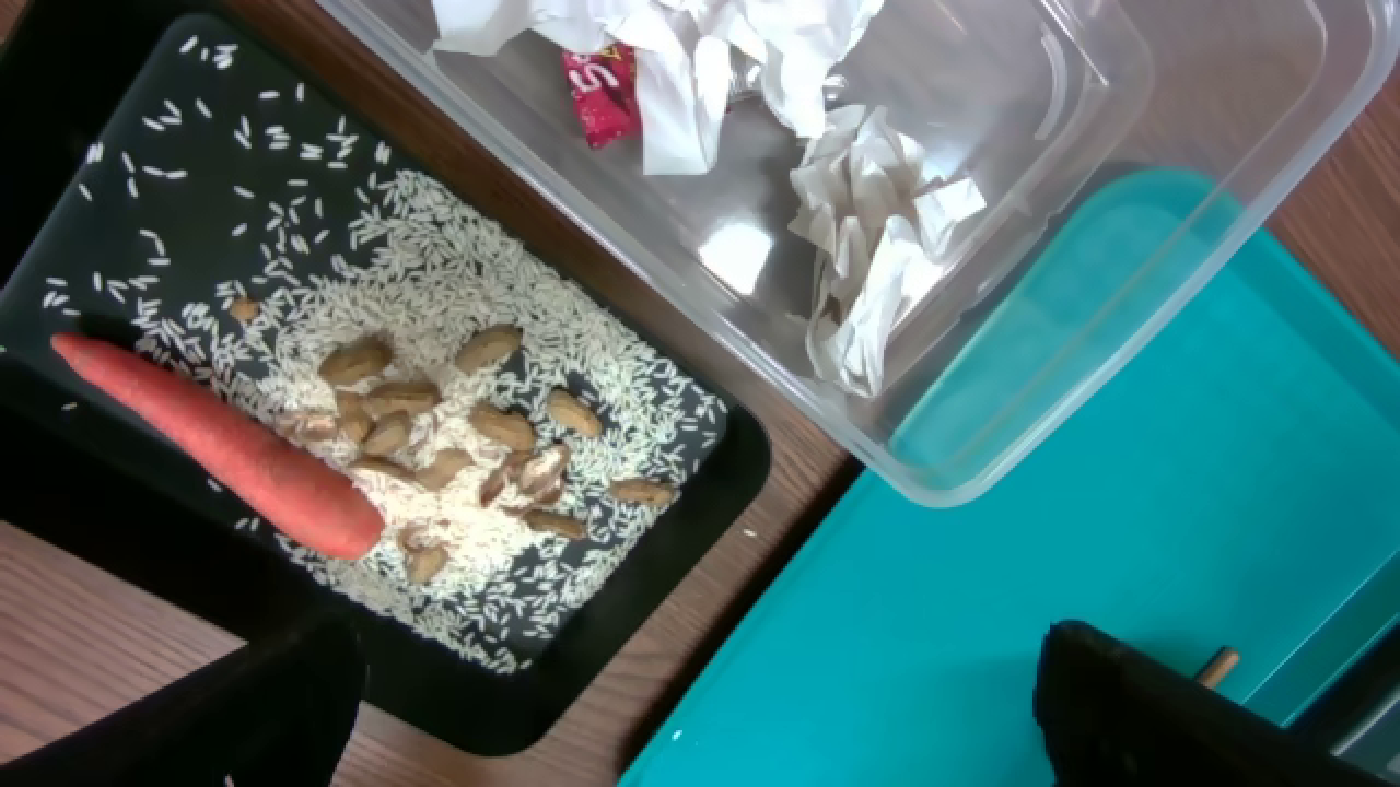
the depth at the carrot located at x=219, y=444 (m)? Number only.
0.263
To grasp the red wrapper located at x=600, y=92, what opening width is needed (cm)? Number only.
2.0
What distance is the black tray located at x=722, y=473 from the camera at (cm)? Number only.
30.5
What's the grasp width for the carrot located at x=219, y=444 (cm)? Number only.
2.3
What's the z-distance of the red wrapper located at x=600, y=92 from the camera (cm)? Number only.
22.6
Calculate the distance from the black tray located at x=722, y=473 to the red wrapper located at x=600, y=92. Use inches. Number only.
6.2
